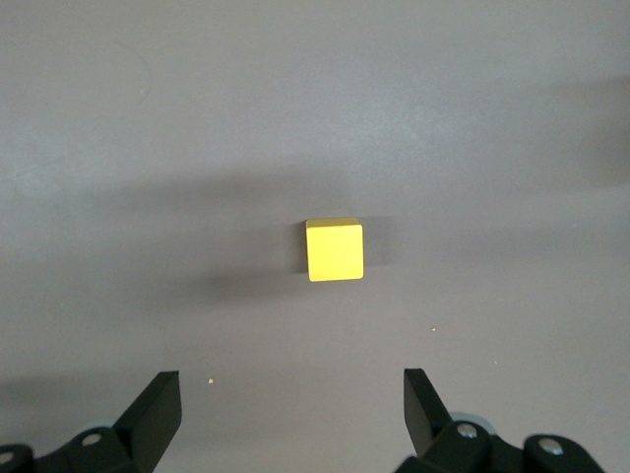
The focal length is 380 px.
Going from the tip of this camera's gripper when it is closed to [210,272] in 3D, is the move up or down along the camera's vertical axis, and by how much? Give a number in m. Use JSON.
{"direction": "up", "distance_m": 0.025}

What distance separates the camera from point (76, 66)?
1.138 ft

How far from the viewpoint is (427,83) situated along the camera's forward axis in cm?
35.7

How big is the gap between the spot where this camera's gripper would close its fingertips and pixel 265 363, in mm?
262

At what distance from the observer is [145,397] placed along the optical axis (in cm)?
12.7

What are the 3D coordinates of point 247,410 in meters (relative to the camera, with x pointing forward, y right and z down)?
(0.421, -0.077, 0.191)

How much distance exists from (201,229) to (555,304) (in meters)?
0.381

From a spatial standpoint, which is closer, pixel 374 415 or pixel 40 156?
pixel 40 156

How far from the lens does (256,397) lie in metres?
0.418

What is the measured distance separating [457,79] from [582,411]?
394 mm

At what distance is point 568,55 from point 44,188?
0.517m

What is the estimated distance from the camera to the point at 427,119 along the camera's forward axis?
0.364 metres

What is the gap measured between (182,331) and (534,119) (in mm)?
413

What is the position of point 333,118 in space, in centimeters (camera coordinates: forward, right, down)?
(36.2, 1.5, -11.3)

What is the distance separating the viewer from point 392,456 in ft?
1.436

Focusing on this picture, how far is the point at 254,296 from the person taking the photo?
0.395m

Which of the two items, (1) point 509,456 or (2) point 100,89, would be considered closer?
(1) point 509,456

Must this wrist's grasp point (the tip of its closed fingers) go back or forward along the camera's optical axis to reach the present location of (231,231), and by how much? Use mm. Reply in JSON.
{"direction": "forward", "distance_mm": 217}

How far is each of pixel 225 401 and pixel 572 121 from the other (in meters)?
0.459

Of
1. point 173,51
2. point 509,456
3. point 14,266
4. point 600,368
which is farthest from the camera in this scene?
point 600,368

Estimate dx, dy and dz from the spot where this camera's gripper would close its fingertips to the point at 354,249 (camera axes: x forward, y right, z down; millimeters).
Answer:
(175, 44, -49)

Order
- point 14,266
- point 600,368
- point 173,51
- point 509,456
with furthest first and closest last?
point 600,368, point 14,266, point 173,51, point 509,456

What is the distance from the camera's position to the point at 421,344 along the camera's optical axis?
0.411m

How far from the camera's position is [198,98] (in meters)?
0.355

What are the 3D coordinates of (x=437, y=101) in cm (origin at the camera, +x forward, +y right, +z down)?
(36.1, 11.4, -13.0)

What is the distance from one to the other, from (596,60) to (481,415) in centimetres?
38.3

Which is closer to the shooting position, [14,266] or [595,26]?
[595,26]
